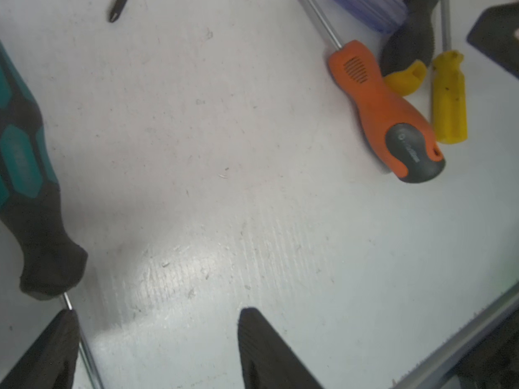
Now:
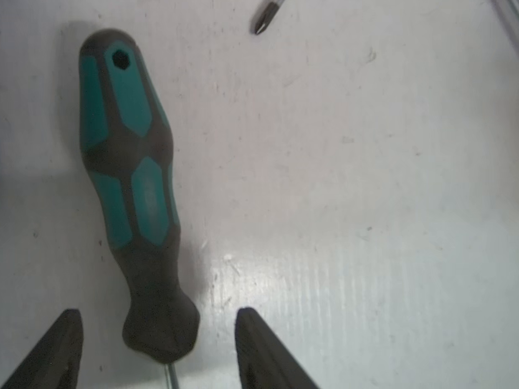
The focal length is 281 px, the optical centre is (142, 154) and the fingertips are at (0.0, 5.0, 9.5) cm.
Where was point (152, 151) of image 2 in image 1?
[16, 120]
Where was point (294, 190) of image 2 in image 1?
[163, 147]
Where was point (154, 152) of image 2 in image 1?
[18, 121]
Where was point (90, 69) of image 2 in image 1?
out of view
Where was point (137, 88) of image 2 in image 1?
out of view
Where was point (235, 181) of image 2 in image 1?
[112, 145]
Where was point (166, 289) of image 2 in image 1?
[49, 236]
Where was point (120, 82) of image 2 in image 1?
out of view
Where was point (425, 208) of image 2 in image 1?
[266, 147]
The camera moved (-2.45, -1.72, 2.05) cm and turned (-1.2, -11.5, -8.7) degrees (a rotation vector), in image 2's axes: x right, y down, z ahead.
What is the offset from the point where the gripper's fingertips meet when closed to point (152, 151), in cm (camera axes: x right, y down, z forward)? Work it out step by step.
Match in image 1: (16, 120)
Lens distortion: small
Without the rotation = (16, 120) rotated by (1.2, 11.5, 8.7) degrees = (85, 103)
Shift in x = 85 - 152 = -67 px
Pixels from centre = 85 - 142 = -57 px
Depth = (focal length · move right - pixels from centre · move ahead) / shift = (281 · (-2.45) - (-57) · 2.05) / (-67) = (-688.45 - (-116.85)) / (-67) = -571.6 / (-67) = 8.5 cm
Right of the camera = (x - centre x) · depth / focal length = (152 - 142) · 8.5 / 281 = 0.3 cm
Down from the camera = (y - centre y) · depth / focal length = (151 - 154) · 8.5 / 281 = -0.1 cm
Offset = (right, down, depth) - fingertips = (0.3, -0.1, 8.5) - (0.0, 5.0, 9.5) = (0.3, -5.1, -1.0) cm
Would closing now pinch that exact spot? no
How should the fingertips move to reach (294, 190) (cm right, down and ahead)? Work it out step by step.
Match in image 1: (163, 147)
Lens distortion: small
Without the rotation = (163, 147) rotated by (1.2, 11.5, 8.7) degrees = (223, 149)
Shift in x = 223 - 294 = -71 px
Pixels from centre = 223 - 142 = 81 px
Depth = (focal length · move right - pixels from centre · move ahead) / shift = (281 · (-2.45) - 81 · 2.05) / (-71) = (-688.45 - 166.05) / (-71) = -854.5 / (-71) = 12.0 cm
Right of the camera ≈ 6.4 cm
Down from the camera ≈ 1.4 cm
Offset = (right, down, depth) - fingertips = (6.4, 1.4, 12.0) - (0.0, 5.0, 9.5) = (6.4, -3.6, 2.5) cm
Would closing now pinch that exact spot? no
